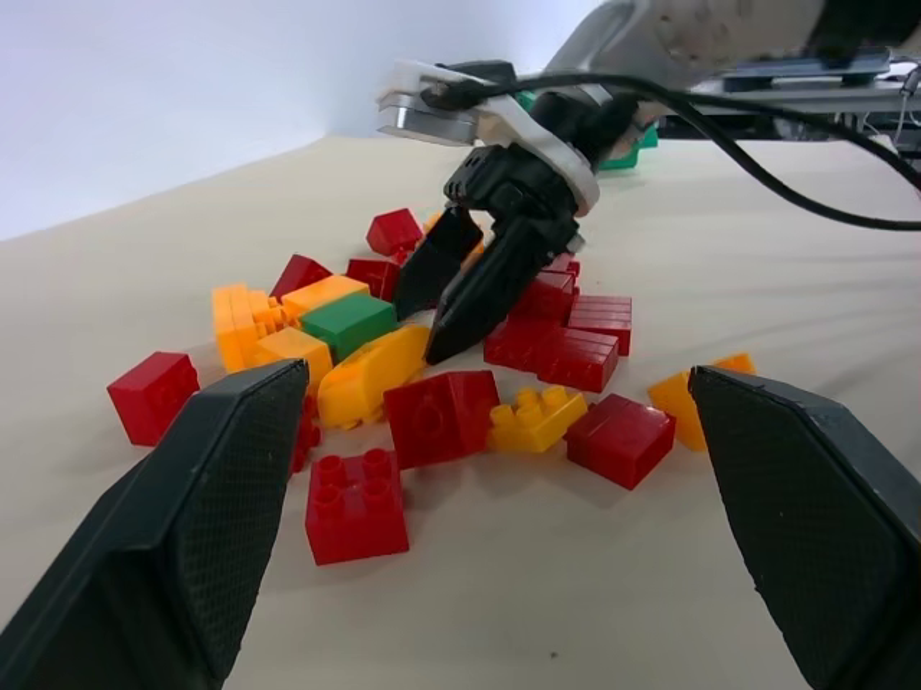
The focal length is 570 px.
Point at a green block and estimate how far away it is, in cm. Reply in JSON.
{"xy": [356, 319], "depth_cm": 27.1}
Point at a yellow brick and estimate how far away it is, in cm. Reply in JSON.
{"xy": [538, 420], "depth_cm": 21.7}
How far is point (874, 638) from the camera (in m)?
0.062
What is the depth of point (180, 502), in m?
0.061
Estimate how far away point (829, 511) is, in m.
0.067
